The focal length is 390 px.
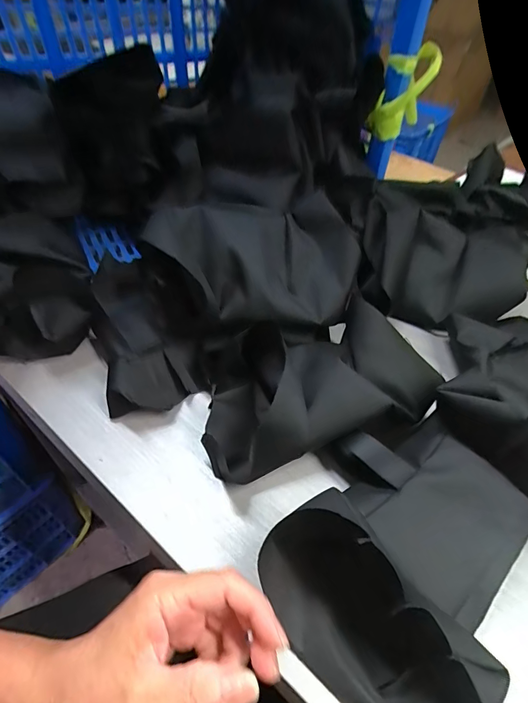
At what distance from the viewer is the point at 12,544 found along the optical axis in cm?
81.7

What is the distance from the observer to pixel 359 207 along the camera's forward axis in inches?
20.64

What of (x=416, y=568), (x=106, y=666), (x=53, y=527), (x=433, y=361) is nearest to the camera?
(x=106, y=666)

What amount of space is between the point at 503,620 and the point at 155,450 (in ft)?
1.080

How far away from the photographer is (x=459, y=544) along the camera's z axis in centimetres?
29.4

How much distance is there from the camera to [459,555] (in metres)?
0.292

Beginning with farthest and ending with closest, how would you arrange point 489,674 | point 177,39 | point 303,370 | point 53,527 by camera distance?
point 53,527, point 177,39, point 303,370, point 489,674

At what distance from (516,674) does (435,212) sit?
19.55 inches

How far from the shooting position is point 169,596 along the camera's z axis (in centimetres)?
22.5

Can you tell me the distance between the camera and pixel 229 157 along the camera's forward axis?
53.4cm

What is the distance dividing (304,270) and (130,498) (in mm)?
297

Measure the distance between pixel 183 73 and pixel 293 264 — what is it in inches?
19.18

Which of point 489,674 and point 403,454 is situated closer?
point 489,674

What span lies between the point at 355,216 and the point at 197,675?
0.498m

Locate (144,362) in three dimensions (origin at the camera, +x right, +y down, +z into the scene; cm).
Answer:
(-12.7, 1.2, 41.4)

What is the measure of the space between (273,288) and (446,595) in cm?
31.0

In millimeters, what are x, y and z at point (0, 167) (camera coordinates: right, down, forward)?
(-304, -213, 449)

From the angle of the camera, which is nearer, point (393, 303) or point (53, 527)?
point (393, 303)

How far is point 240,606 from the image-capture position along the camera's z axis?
22.5 centimetres

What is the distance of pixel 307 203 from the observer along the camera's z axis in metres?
0.445

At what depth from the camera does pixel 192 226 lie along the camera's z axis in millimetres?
419

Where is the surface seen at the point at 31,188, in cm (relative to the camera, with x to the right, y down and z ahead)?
(-25.9, -18.1, 43.2)

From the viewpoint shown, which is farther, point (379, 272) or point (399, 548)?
point (379, 272)
